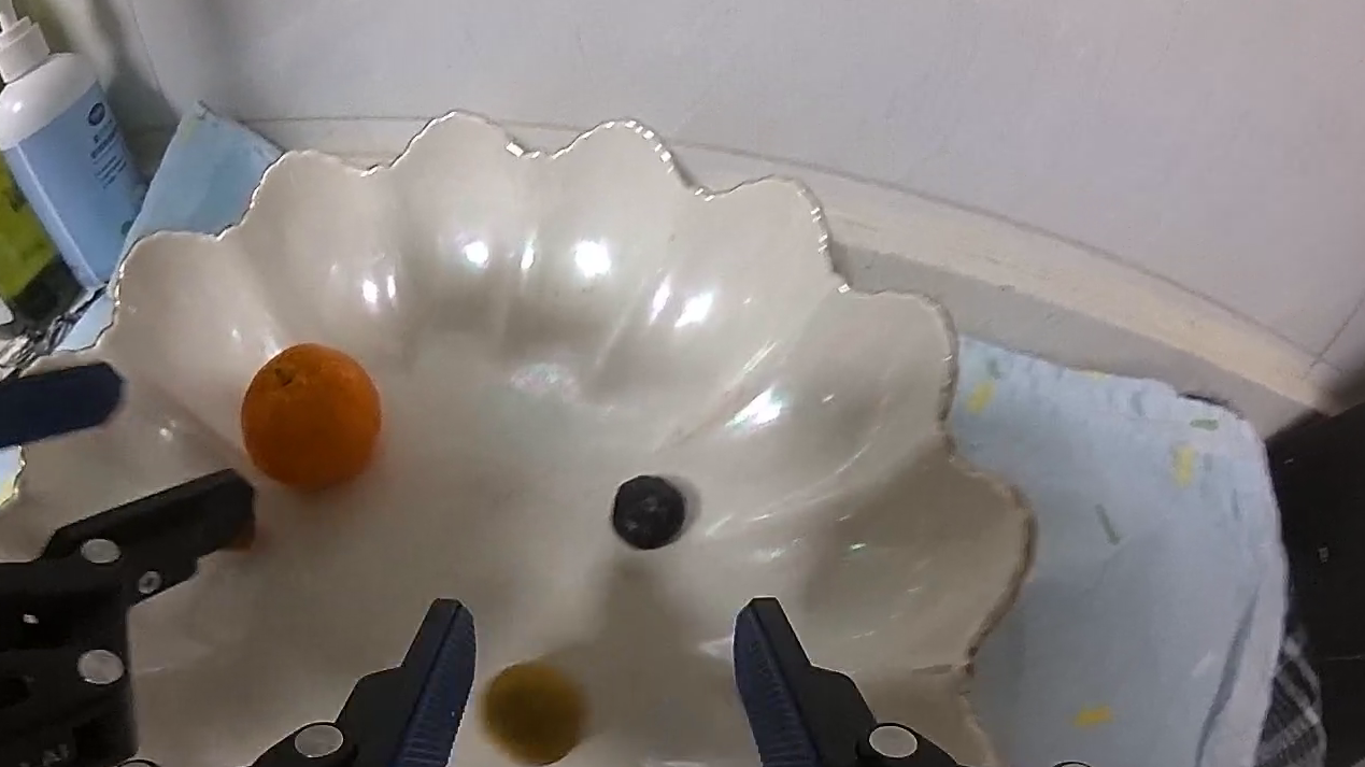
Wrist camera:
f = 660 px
Q1. Estimate the blueberry at column 650, row 513's real width, not how big it looks in the image.
A1. Around 2.3 cm

Q2. Let me check the distance from the white scalloped shell-shaped bowl at column 865, row 384 to the small yellow fruit at column 534, row 712.
A2. Around 12.2 cm

Q3. How much is the distance from the blue cloth at column 1134, row 556 to the blueberry at column 650, row 513?
A3. Around 17.9 cm

Q4. Between the small yellow fruit at column 534, row 712 and the blue cloth at column 1134, row 556, which is nearer the lens?
A4. The small yellow fruit

